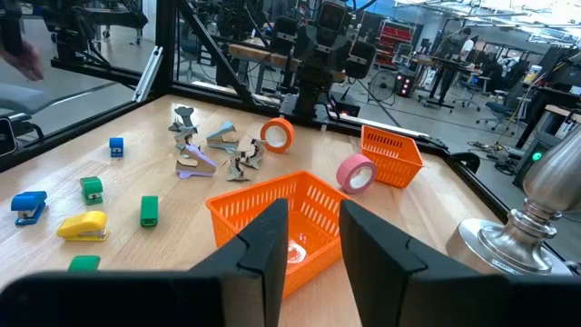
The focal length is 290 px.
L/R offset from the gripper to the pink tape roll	Right by 9.4 centimeters
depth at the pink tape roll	44.9 centimeters
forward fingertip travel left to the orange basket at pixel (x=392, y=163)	39.0 centimeters
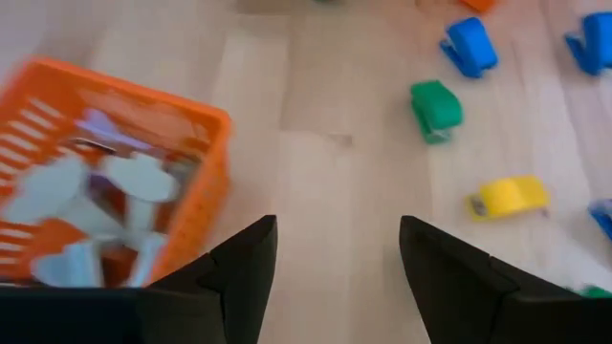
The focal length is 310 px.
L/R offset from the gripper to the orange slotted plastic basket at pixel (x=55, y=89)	Left by 14.3 centimeters
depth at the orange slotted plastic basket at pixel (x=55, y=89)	16.0 centimeters
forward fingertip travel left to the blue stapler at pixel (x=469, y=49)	12.0 centimeters
